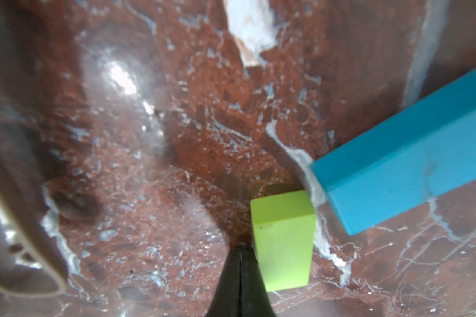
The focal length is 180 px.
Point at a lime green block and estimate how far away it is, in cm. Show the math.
Position in the image: (283, 213)
Edge pixels: (255, 245), (313, 236)
Span in pixels = sqrt((313 - 255)^2 + (245 - 236)^2) = 59 px
Actual span: about 2.4 cm
Distance from the camera = focal length * actual span / span in pixels = 180 * 2.4 / 59 = 7.3 cm
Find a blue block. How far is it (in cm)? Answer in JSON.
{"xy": [438, 145], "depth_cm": 5.4}
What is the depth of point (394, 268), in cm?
11.9
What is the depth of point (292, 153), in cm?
6.9
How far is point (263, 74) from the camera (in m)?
0.055
